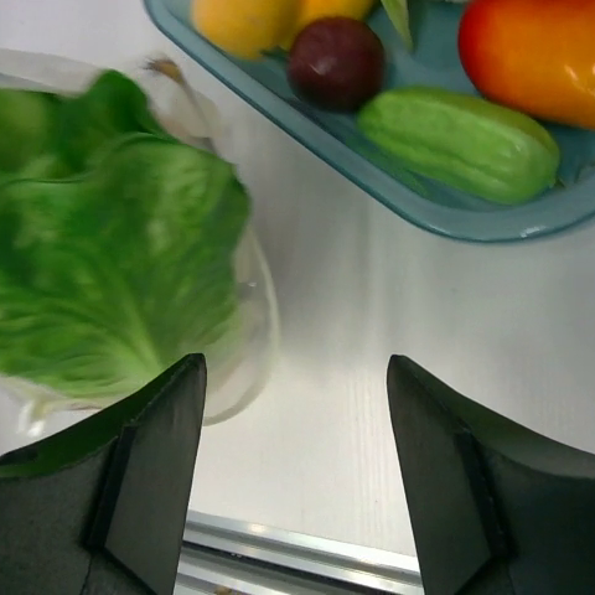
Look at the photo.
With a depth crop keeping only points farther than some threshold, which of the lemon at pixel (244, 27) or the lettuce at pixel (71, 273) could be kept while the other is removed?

the lemon

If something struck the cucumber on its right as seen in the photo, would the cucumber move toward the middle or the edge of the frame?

the middle

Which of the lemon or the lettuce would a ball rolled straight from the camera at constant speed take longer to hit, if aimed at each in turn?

the lemon

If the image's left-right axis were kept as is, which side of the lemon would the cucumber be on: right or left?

right

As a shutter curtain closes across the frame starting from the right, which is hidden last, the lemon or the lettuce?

the lettuce

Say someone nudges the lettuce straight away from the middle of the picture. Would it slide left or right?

left

